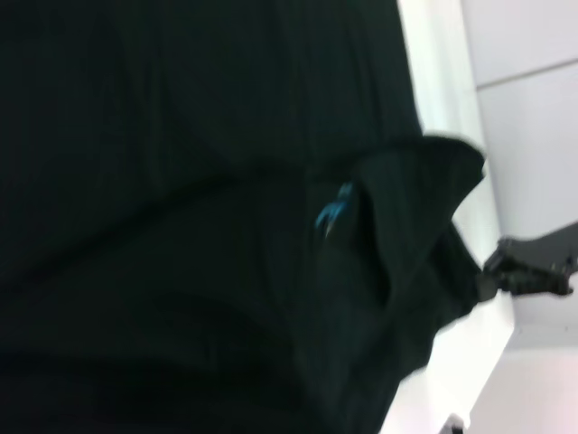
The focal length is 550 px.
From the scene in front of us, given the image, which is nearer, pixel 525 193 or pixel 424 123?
pixel 424 123

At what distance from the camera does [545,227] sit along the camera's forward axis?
845mm

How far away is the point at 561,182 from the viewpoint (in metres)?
0.825

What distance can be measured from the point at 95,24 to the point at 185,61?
0.171 feet

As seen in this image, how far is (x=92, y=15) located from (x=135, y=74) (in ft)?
0.088

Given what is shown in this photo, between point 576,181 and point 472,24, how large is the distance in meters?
0.284

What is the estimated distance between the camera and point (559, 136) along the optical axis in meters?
0.817

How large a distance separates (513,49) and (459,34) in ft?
0.270

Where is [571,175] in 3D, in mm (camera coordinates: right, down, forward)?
(424, -65, 817)

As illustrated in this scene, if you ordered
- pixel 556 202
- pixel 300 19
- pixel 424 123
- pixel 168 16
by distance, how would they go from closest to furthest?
pixel 168 16, pixel 300 19, pixel 424 123, pixel 556 202

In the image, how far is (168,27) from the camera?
25.3 cm

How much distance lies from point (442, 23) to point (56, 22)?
667mm

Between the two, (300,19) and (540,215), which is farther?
(540,215)

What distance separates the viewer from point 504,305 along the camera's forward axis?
0.824 metres

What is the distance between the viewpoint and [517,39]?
82.9cm

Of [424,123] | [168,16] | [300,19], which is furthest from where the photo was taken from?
[424,123]

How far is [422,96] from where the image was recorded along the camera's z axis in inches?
24.25

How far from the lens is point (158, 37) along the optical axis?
0.245 m

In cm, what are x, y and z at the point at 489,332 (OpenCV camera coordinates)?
(26.5, 14.4, 71.1)

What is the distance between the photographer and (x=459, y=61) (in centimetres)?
82.4

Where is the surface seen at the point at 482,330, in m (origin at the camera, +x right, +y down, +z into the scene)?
(0.245, 0.135, 0.678)

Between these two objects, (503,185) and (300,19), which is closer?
(300,19)

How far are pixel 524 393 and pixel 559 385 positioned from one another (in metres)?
0.060
